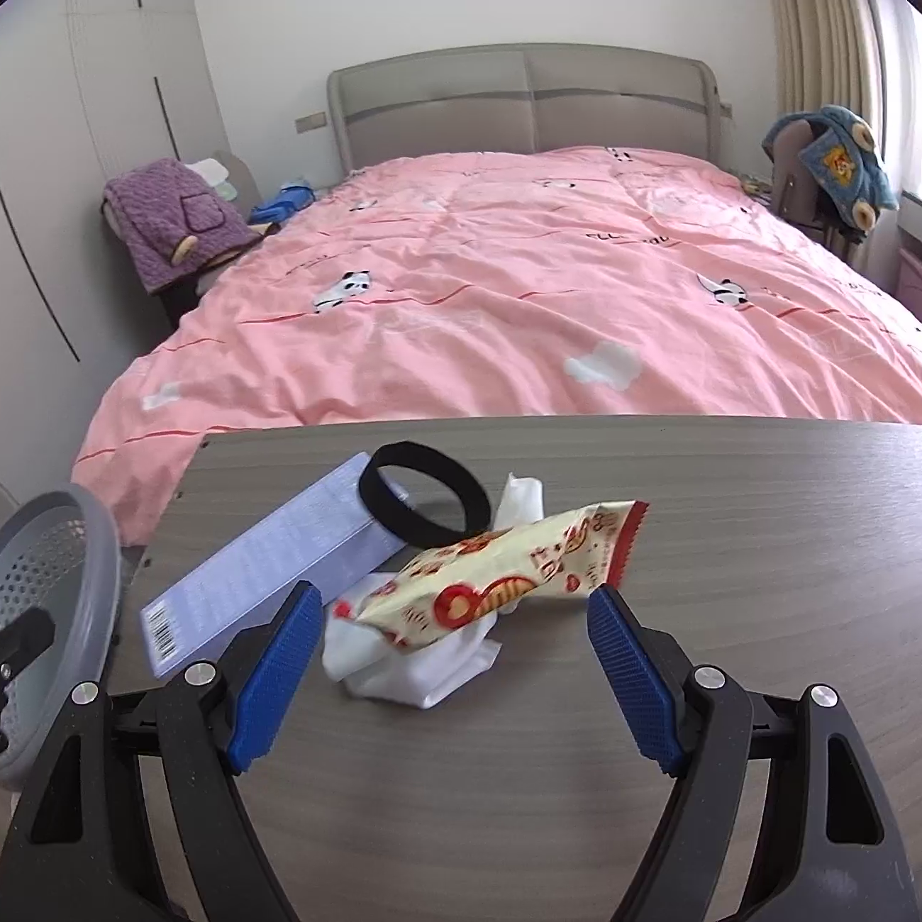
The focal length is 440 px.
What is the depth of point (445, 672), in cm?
15.8
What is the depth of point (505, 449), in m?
0.253
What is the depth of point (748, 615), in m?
0.165
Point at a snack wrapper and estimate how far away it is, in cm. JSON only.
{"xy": [445, 593], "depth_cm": 13.2}
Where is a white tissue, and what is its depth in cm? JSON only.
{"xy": [358, 657], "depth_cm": 16.5}
